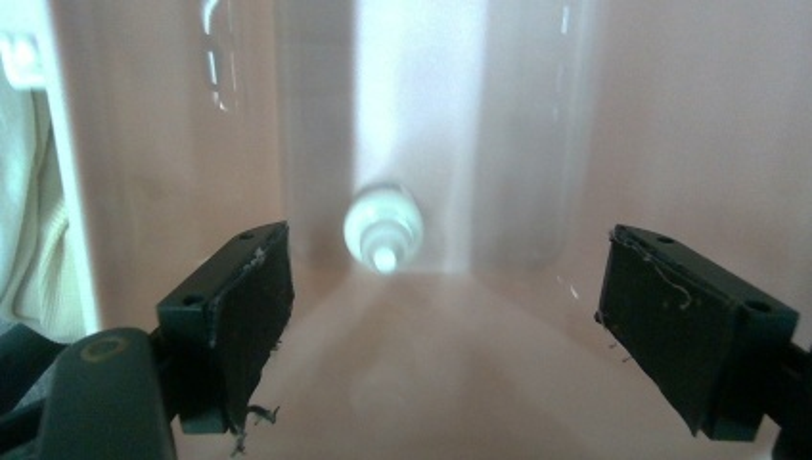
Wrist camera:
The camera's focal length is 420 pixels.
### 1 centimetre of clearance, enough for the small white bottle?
No

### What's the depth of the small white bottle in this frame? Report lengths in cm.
14.4 centimetres

